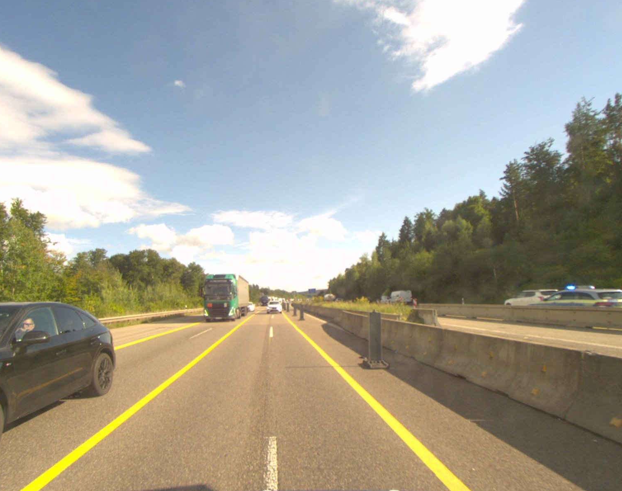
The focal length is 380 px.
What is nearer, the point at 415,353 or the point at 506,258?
the point at 415,353

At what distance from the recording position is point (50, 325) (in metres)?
4.84

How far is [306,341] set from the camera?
565 inches

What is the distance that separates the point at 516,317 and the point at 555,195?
78298 millimetres

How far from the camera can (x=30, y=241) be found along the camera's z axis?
32.9m

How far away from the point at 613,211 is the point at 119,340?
66.1 meters

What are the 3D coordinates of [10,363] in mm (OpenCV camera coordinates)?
(-3427, 1322, 3758)

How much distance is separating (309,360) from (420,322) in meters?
8.38

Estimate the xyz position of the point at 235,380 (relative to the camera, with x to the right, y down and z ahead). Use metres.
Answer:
(-1.62, 2.84, 7.47)

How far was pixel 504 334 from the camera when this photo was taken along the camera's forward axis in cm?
1447

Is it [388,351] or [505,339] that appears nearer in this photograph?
[388,351]

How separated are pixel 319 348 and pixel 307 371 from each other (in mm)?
4085

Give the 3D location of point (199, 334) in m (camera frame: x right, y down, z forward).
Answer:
(-5.86, 4.57, 18.46)

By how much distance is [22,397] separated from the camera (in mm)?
3709

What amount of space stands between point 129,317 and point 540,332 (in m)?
25.5

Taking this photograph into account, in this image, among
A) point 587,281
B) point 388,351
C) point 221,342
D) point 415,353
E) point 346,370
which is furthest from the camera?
point 587,281

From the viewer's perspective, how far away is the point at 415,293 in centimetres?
7419

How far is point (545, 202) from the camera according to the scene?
85.0m

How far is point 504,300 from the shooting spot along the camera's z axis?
4531 cm

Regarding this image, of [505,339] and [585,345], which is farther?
[505,339]

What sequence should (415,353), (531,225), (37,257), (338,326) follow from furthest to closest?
(531,225) → (37,257) → (338,326) → (415,353)

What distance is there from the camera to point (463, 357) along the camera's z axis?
23.3 feet

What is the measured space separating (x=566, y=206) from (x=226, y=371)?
89.2 metres
